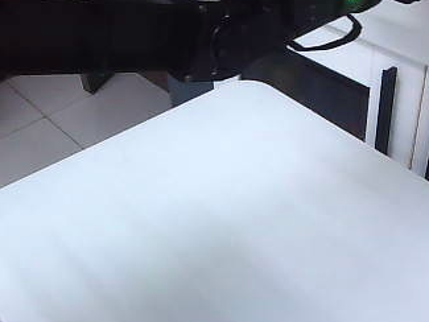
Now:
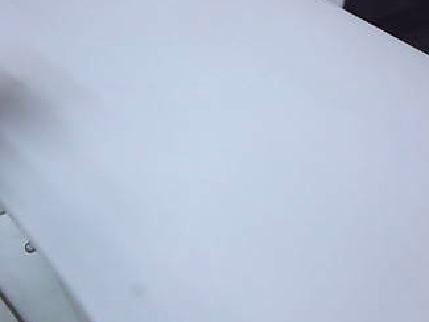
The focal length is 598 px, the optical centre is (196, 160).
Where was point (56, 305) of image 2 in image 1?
out of view
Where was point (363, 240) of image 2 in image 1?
out of view
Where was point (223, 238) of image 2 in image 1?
out of view
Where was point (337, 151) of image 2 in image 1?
out of view
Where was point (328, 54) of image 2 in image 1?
out of view
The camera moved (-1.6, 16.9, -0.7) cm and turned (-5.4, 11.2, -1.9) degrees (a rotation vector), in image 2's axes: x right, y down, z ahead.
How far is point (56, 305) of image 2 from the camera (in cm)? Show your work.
In image 1: out of view, so can't triangulate
Estimated depth ≈ 81.7 cm
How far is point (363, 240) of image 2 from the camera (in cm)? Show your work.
In image 1: out of view, so can't triangulate
Estimated depth ≈ 45.2 cm
